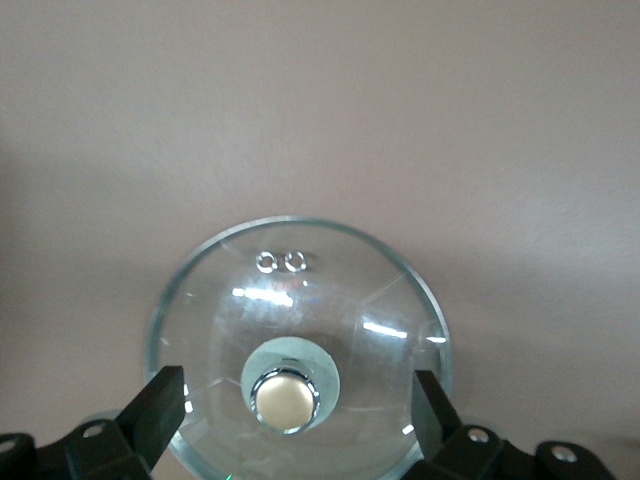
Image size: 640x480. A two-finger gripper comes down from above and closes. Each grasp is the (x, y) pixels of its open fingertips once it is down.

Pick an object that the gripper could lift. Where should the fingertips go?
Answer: [[233, 358], [353, 388]]

